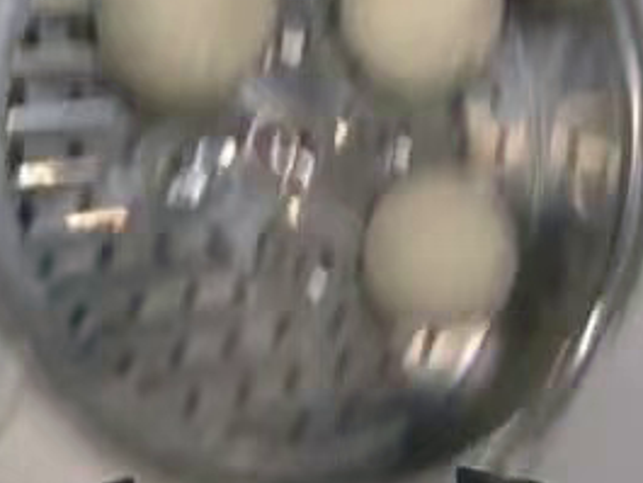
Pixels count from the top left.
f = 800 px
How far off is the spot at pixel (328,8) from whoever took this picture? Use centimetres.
About 35.5 cm
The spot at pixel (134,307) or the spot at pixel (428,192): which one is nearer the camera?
The spot at pixel (134,307)
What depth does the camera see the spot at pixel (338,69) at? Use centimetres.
About 36.1 cm
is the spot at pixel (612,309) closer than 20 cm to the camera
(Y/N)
N
